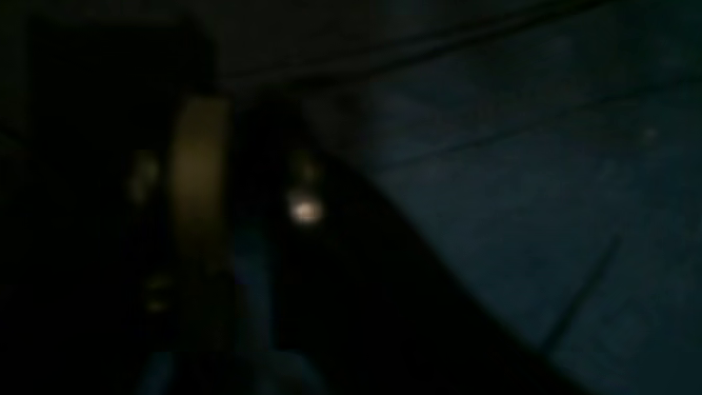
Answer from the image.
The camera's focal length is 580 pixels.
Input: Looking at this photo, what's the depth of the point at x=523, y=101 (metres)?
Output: Around 0.128 metres
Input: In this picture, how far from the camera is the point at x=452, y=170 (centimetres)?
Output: Around 13.1 centimetres
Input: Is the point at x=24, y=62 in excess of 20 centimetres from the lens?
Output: Nope
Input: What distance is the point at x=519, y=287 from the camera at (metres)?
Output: Around 0.145 metres
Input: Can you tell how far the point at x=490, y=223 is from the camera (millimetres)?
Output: Around 137 millimetres
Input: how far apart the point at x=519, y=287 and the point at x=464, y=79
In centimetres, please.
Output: Around 5.2 centimetres
